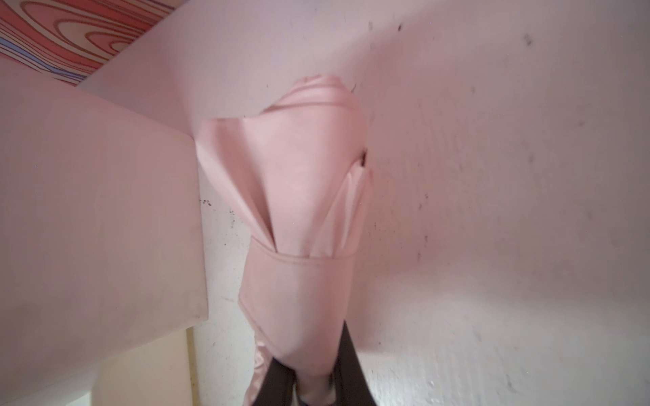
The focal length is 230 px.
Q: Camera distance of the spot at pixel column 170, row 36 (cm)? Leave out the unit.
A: 28.3
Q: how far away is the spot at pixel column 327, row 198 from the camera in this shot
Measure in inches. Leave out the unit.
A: 2.6
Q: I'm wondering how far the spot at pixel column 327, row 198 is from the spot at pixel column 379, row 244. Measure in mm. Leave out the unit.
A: 96
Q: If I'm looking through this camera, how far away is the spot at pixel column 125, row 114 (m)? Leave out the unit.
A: 0.188
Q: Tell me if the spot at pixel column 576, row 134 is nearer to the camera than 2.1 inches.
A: Nope
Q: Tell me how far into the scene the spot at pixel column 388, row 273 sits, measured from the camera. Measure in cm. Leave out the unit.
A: 14.5
